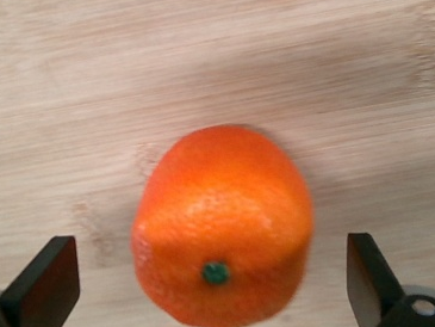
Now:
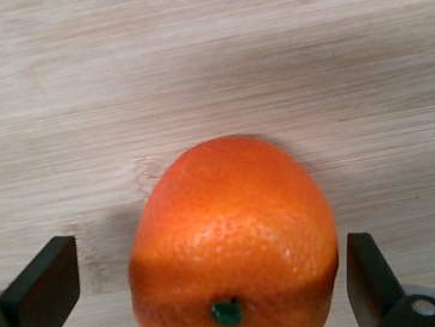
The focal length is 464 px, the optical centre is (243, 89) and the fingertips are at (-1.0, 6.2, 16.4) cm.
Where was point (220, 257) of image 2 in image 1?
[210, 224]
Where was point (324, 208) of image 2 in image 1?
[302, 187]
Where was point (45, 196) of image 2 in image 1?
[56, 178]
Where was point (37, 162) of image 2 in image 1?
[50, 148]
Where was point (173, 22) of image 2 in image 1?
[172, 24]
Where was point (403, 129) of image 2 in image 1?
[374, 121]
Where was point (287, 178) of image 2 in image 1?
[269, 159]
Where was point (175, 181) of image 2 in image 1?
[172, 162]
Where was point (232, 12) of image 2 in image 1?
[224, 16]
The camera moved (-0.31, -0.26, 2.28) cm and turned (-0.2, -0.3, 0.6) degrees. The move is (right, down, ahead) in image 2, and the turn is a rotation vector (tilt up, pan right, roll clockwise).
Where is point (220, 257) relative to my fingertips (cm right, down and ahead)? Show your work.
In image 1: (210, 224)
Lens distortion: small
Without the rotation = (210, 224) rotated by (0.2, 0.3, -0.6) degrees = (214, 223)
Disparity in y = 223 − 257 = -34 px
Pixels from centre = 223 − 89 = 134 px
Depth = (focal length × move down − pixels from centre × move ahead) / disparity = (464 × (-0.26) − 134 × 2.28) / (-34) = (-120.64 − 305.52) / (-34) = -426.16 / (-34) = 12.5 cm
Right of the camera = (x − centre x) × depth / focal length = (220 − 243) × 12.5 / 464 = -0.6 cm
Down from the camera = (y − centre y) × depth / focal length = (257 − 89) × 12.5 / 464 = 4.5 cm
Offset = (right, down, depth) − fingertips = (-0.6, 4.5, 12.5) − (-1.0, 6.2, 16.4) = (0.4, -1.7, -3.9) cm
Between the fingers? no
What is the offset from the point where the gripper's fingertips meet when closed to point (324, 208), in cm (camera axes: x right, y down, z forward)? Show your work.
In image 1: (302, 187)
Lens distortion: small
Without the rotation = (302, 187) rotated by (0.2, 0.3, -0.6) degrees = (305, 185)
Disparity in y = 185 − 208 = -23 px
Pixels from centre = 185 − 89 = 96 px
Depth = (focal length × move down − pixels from centre × move ahead) / disparity = (464 × (-0.26) − 96 × 2.28) / (-23) = (-120.64 − 218.88) / (-23) = -339.52 / (-23) = 14.8 cm
Right of the camera = (x − centre x) × depth / focal length = (324 − 243) × 14.8 / 464 = 2.6 cm
Down from the camera = (y − centre y) × depth / focal length = (208 − 89) × 14.8 / 464 = 3.8 cm
Offset = (right, down, depth) − fingertips = (2.6, 3.8, 14.8) − (-1.0, 6.2, 16.4) = (3.6, -2.4, -1.6) cm
Between the fingers? no
